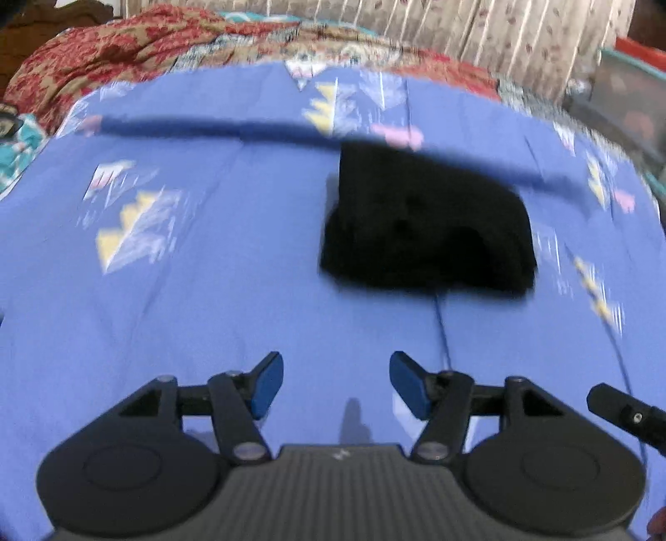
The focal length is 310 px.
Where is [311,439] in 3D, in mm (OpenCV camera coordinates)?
(-19, 98, 180)

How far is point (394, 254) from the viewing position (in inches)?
9.25

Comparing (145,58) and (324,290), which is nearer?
(324,290)

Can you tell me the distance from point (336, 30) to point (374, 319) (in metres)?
0.92

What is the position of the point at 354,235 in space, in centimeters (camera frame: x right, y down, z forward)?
(1.0, -3.8, 23.1)

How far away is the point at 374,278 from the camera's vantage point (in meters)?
0.26

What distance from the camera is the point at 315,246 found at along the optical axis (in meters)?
0.30

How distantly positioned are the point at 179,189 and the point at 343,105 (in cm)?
28.0

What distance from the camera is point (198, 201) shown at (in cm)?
31.4

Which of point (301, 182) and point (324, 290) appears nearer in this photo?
point (324, 290)

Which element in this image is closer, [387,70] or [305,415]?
[305,415]

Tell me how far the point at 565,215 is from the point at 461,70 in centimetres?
46.7

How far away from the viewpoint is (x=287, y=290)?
25.8 centimetres

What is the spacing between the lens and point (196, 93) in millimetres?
420

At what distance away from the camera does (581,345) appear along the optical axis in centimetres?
25.7

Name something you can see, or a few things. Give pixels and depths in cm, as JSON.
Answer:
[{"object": "blue patterned bedsheet", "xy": [208, 291], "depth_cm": 24.0}]

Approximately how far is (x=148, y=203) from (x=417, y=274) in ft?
0.98

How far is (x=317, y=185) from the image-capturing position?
0.37m
